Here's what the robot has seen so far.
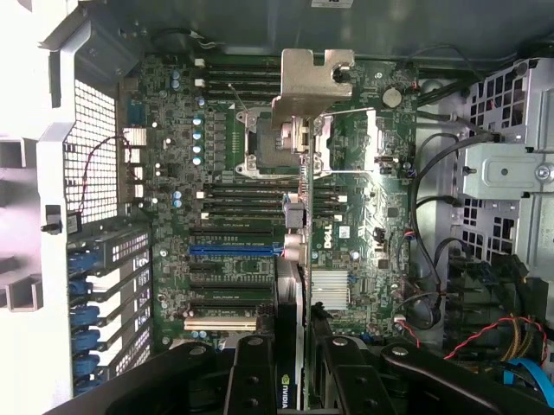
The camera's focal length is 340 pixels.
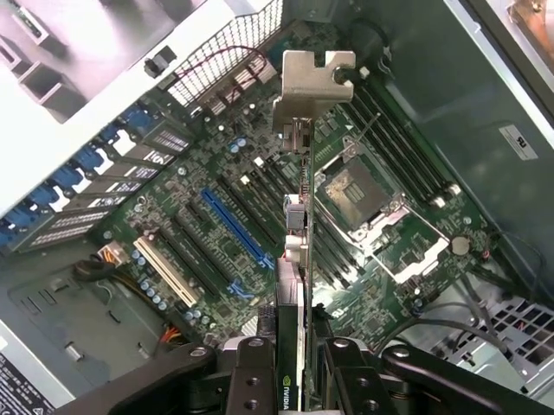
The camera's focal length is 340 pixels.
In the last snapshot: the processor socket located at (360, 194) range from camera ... 34.8 centimetres
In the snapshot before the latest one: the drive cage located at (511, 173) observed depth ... 29.1 centimetres
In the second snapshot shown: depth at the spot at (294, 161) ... 34.5 centimetres
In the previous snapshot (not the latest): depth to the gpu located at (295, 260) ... 15.7 centimetres
